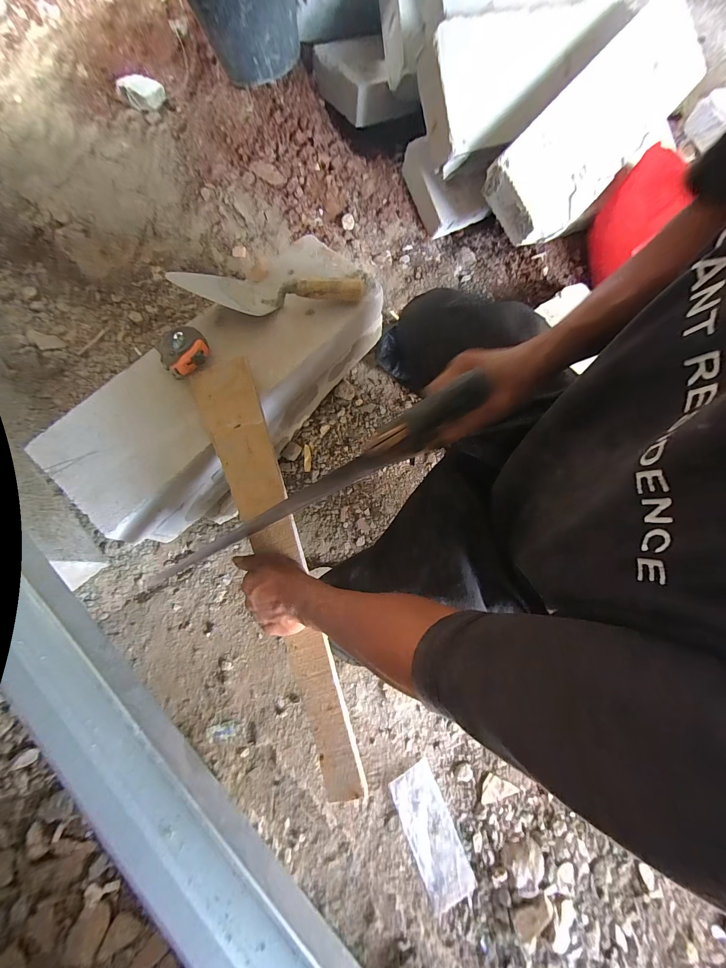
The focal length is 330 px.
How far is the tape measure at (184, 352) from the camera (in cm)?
51.3
